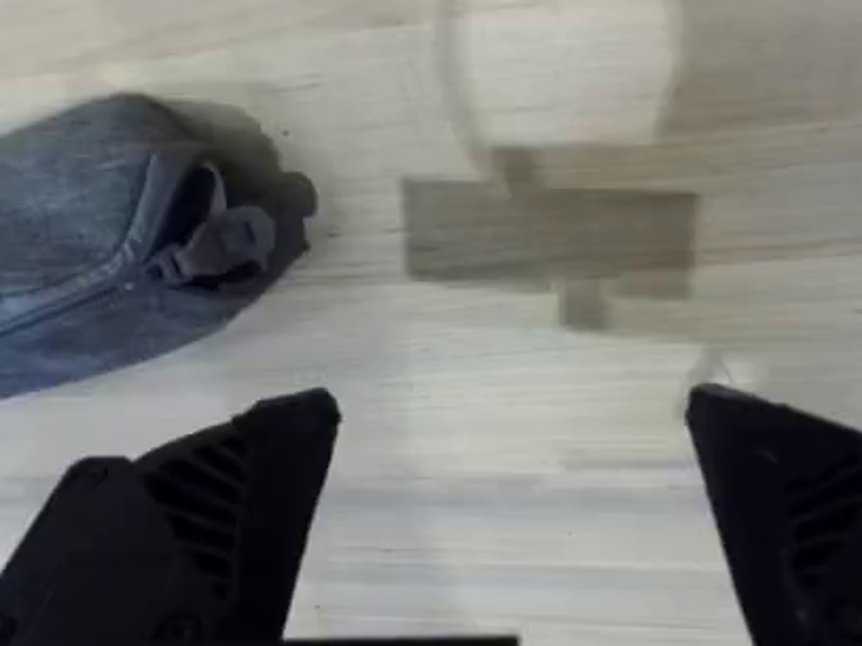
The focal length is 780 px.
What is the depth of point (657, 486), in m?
0.322
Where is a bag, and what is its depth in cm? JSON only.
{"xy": [22, 253], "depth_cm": 23.8}
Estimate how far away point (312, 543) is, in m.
0.376
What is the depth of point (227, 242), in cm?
25.9
